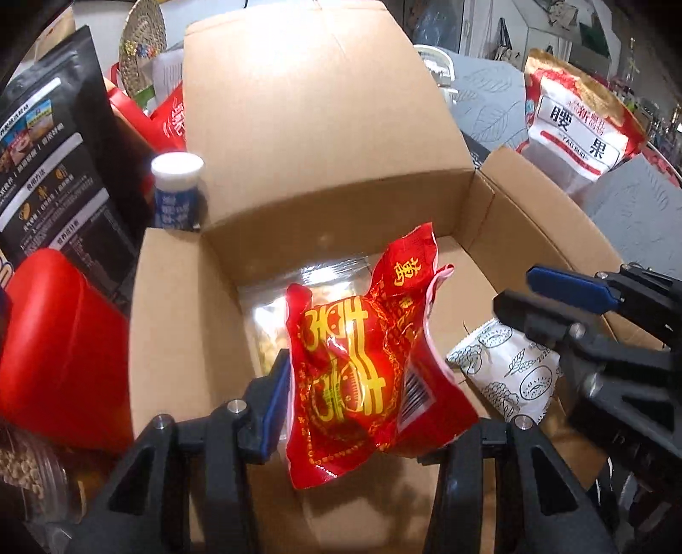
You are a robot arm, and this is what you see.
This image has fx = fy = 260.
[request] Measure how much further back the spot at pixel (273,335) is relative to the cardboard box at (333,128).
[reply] 3.1 cm
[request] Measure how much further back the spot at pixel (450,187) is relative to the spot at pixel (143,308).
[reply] 11.5 cm
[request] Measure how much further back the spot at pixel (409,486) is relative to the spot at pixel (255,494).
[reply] 5.4 cm
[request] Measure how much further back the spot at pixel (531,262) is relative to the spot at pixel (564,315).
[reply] 9.9 cm
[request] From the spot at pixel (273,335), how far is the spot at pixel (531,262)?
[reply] 21.9 cm
